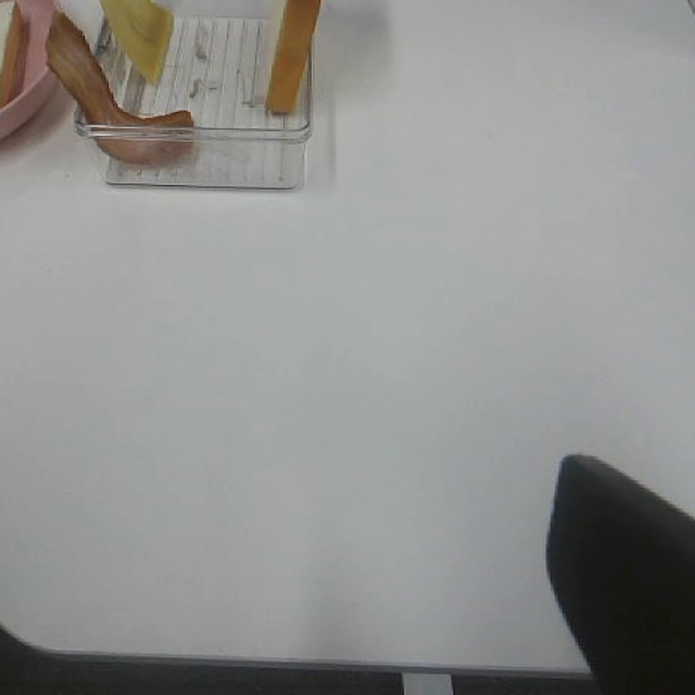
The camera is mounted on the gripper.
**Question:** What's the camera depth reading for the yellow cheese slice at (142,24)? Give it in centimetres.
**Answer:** 49.8 cm

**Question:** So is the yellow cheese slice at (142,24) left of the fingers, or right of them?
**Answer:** left

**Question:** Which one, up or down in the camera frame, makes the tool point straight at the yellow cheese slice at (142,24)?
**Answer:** up

